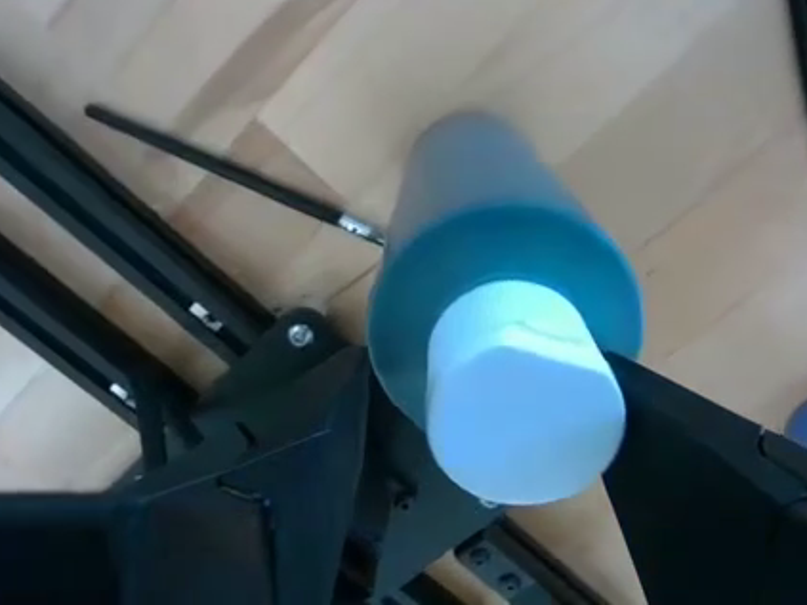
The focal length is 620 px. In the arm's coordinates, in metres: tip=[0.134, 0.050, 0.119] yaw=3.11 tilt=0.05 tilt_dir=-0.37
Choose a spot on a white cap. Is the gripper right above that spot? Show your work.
White cap: at (508, 331)
Where the gripper would land: (476, 375)
Error right in the image: about 0.002 m
Error up in the image: about 0.018 m
Image right, in the arm's axes = (cos(yaw), sin(yaw)) = (cos(3.11), sin(3.11)) = (-1.000, 0.032)
Image up, in the arm's axes = (-sin(yaw), cos(yaw)) = (-0.032, -1.000)
Move = error right * image right + error up * image up = 0.002 * (-1.000, 0.032) + 0.018 * (-0.032, -1.000) = (-0.003, -0.018) m
New position = tip + move = (0.134, 0.050) + (-0.003, -0.018) = (0.131, 0.032) m
Length of the move = sqrt((-0.003)^2 + (-0.018)^2) = 0.018 m
Lined up (within 0.02 m)? 0.018 < 0.02, so yes
